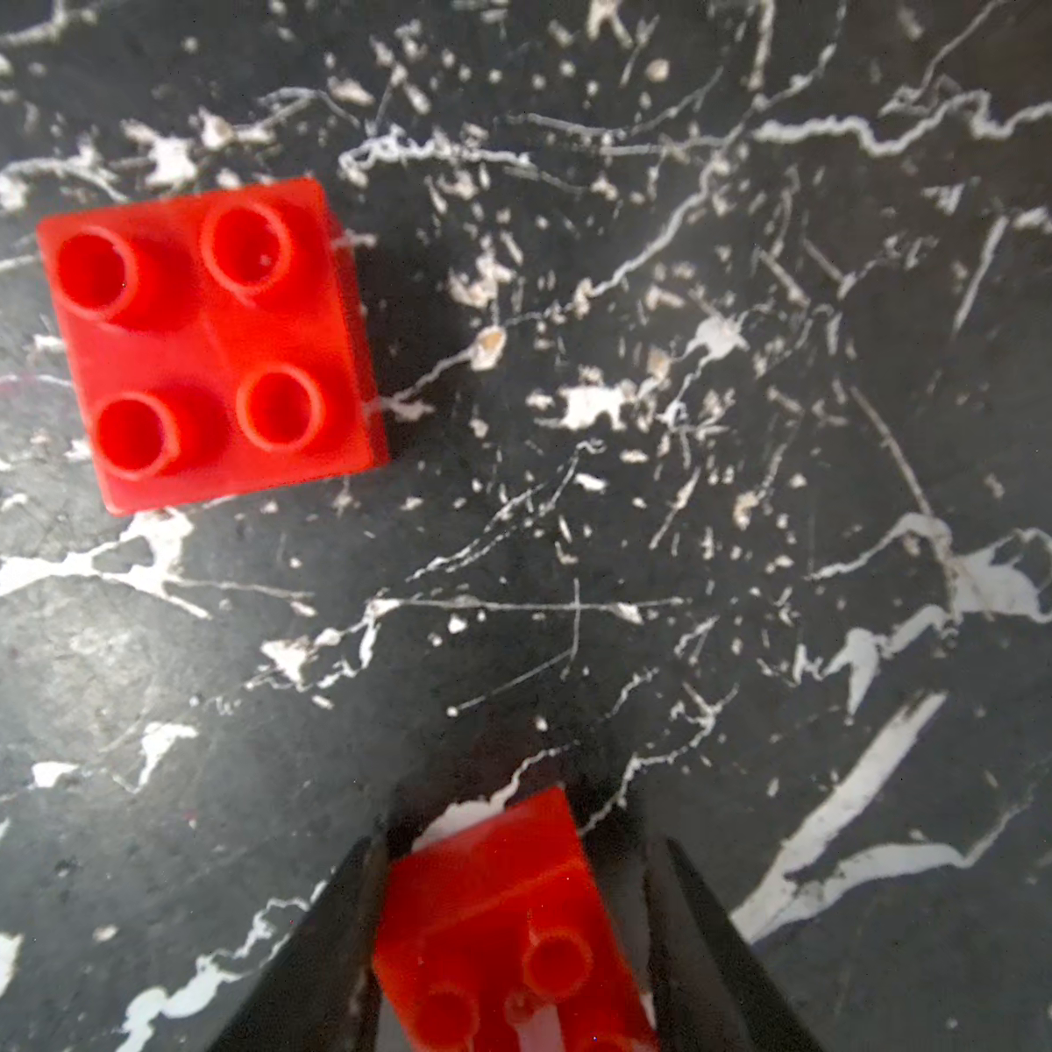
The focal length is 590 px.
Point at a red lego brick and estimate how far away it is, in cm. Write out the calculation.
Pixel: (497, 940)
Edges: (389, 1000), (607, 917)
Apparent span = √((607 − 389)² + (1000 − 917)²) = 233 px
Real span ≈ 3.2 cm
Depth = focal length × real span / apparent span = 590 × 3.2 / 233 = 8.1 cm
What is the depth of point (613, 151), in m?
0.088
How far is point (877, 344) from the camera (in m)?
0.095
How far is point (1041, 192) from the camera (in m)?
0.094
